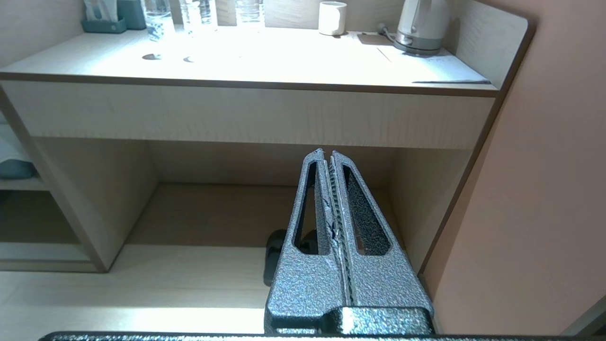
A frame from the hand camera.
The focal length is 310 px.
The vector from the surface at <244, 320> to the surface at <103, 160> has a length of 73.5 centimeters.
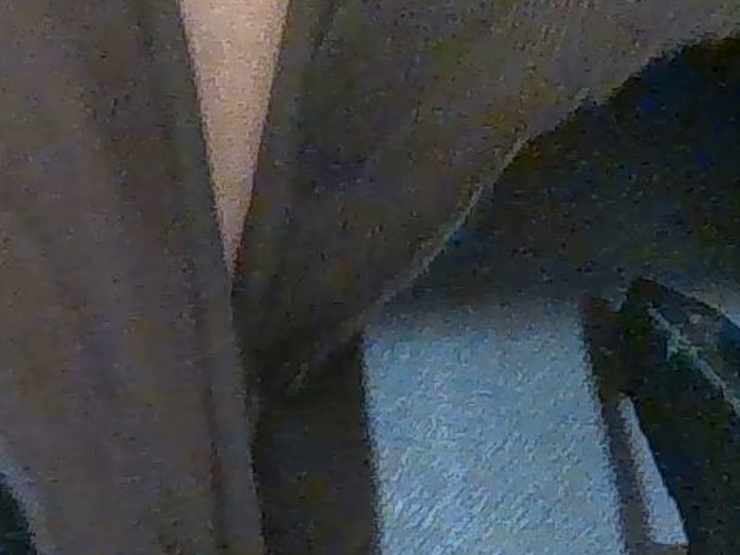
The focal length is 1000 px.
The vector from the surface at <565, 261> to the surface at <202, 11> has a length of 6.6 centimeters.
